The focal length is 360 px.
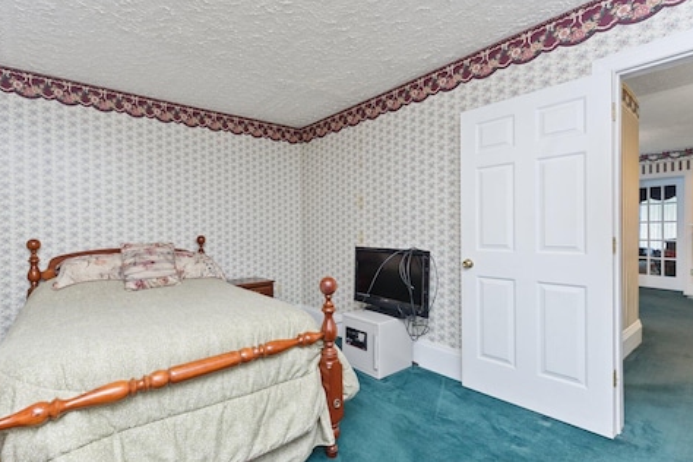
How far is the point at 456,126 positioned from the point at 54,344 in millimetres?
2926

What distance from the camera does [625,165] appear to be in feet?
11.8

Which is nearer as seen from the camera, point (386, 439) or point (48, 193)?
point (386, 439)

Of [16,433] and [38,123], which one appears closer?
[16,433]

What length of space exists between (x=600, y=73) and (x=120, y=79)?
341 cm

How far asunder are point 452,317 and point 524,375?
2.10 feet

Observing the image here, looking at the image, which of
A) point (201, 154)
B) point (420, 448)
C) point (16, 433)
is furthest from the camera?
point (201, 154)

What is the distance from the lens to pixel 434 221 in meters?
3.19

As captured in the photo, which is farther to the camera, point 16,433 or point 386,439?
point 386,439

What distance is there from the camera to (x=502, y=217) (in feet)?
8.82

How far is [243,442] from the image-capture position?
1.56 meters

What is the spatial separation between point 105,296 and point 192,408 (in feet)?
4.17

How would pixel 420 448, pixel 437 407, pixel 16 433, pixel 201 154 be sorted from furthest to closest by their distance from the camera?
1. pixel 201 154
2. pixel 437 407
3. pixel 420 448
4. pixel 16 433

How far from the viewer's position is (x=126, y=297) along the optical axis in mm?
2200

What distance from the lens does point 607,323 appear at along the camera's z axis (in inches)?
89.1

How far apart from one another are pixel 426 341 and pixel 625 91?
2693 millimetres

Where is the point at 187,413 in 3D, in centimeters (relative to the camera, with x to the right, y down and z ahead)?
(-66, 74, 142)

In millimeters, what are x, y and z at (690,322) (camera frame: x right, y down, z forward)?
(3993, 1074, 4893)

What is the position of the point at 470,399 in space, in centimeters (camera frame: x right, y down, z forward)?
(83, 118, 269)

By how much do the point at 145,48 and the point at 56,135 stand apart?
4.01ft

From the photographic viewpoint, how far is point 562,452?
2.11m

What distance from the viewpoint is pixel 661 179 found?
7066 mm

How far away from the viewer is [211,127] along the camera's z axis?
370cm
